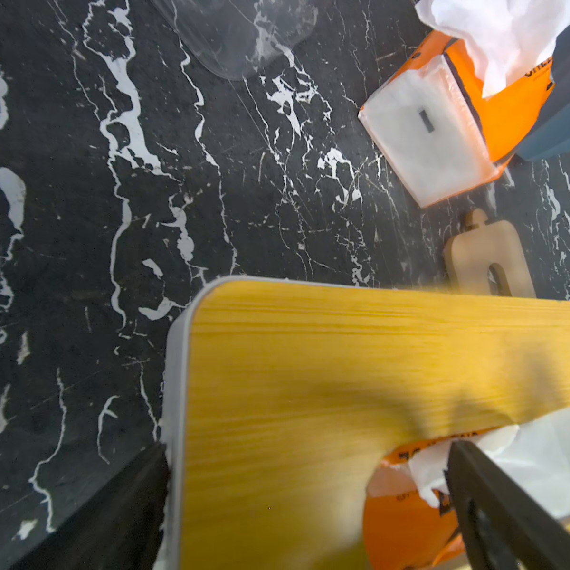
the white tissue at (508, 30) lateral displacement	13.1 centimeters right
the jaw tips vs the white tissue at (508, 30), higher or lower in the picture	lower
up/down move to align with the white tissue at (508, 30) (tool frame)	13.1 centimeters up
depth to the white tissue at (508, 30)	21.2 centimeters
